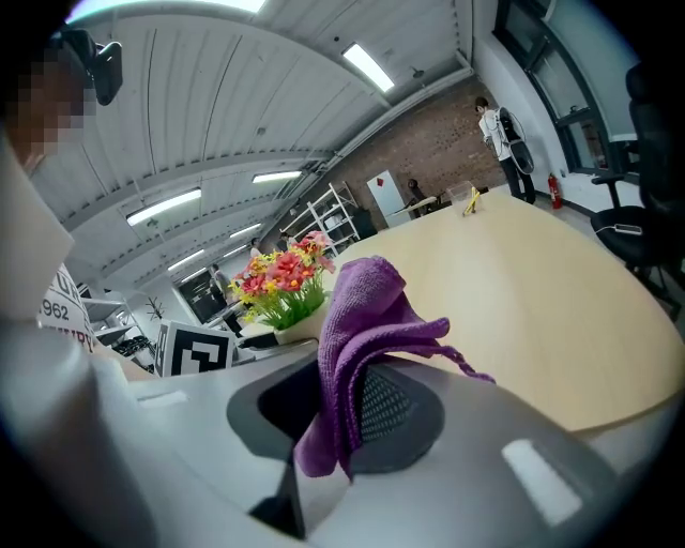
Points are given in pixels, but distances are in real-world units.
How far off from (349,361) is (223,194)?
440.1 centimetres

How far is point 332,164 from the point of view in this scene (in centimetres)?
399.3

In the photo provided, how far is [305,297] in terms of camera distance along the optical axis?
269 millimetres

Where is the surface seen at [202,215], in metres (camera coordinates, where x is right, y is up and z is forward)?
(-3.426, 1.416, 3.261)

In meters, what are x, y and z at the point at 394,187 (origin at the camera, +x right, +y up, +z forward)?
(1.148, 1.732, 3.028)

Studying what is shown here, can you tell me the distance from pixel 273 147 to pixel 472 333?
3.80 metres

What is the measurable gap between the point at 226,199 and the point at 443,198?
5.10m

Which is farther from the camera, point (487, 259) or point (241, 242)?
point (241, 242)

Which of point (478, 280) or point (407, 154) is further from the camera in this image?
point (407, 154)

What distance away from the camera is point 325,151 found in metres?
3.75

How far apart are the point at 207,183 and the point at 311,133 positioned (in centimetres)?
233.2

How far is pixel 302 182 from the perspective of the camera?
173.54 inches

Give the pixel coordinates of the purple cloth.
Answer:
[364, 320]

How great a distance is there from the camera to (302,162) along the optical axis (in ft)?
12.38

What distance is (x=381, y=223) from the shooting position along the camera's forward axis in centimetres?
419.9

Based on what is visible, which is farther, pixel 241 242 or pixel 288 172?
pixel 241 242

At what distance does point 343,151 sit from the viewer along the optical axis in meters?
3.46

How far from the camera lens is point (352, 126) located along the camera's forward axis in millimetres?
3104
